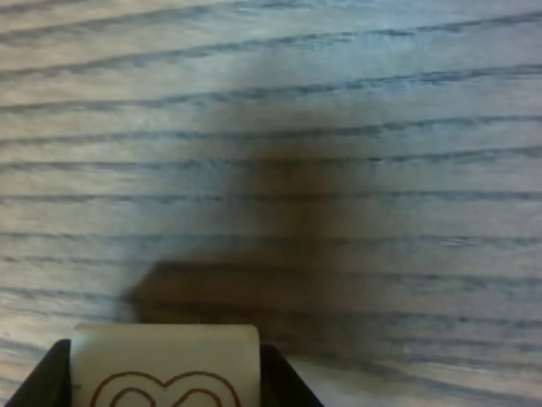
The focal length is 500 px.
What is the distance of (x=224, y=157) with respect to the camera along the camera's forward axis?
0.361ft

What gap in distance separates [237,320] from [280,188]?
1.22 inches

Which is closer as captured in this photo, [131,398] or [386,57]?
[131,398]

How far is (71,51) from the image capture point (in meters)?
0.11

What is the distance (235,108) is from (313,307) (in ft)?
0.15

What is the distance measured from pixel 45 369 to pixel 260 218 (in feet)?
0.18

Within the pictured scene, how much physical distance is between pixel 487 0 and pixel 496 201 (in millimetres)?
40

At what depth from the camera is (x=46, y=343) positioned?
0.12m

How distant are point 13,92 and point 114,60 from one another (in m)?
0.03

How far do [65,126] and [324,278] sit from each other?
68mm

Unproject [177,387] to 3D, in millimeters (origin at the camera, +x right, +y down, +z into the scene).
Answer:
(-15, 29, 77)

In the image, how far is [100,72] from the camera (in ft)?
0.36

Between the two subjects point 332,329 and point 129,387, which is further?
point 332,329

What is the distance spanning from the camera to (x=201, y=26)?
10.8 centimetres

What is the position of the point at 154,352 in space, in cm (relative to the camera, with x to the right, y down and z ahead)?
(-1.9, 2.4, 7.8)

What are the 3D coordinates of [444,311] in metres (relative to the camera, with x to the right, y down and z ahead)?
(0.035, 0.022, 0.111)

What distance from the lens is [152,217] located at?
0.11 meters

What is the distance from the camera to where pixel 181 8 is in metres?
0.11

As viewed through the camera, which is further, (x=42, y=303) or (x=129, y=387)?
(x=42, y=303)

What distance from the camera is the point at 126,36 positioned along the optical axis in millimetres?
108

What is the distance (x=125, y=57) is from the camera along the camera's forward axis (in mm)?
109
